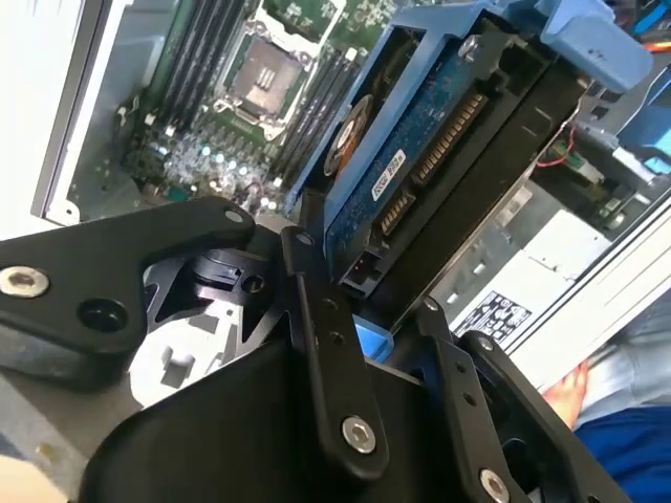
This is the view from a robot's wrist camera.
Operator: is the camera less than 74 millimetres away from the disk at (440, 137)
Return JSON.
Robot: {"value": false}
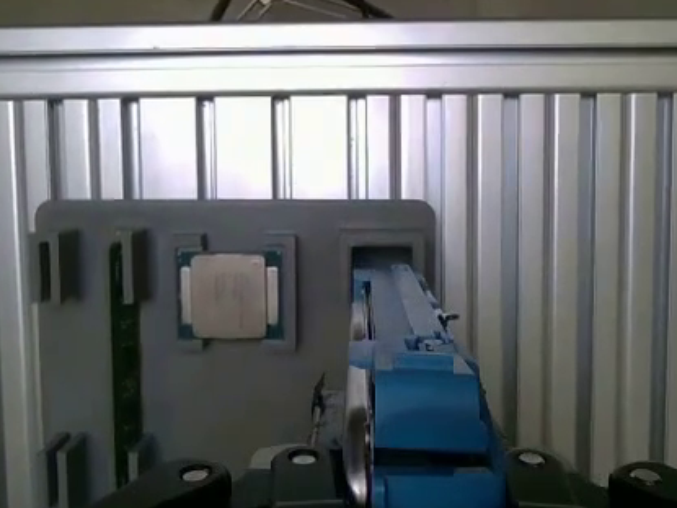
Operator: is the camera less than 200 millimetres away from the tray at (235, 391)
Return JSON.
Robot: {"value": false}
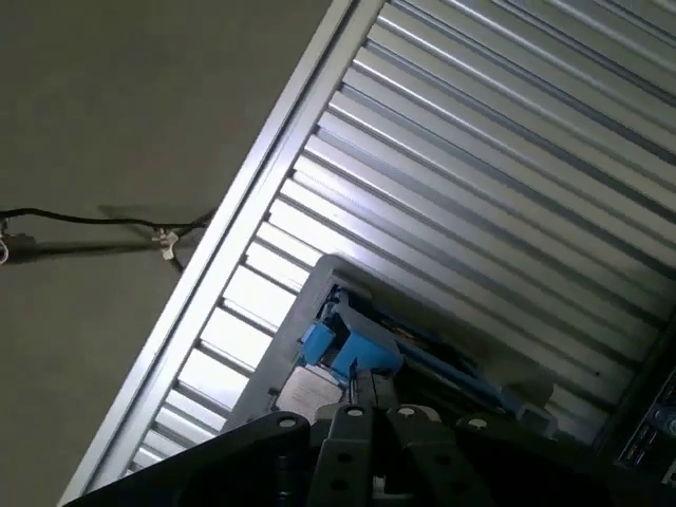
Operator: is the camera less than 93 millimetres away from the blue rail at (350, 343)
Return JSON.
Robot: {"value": false}
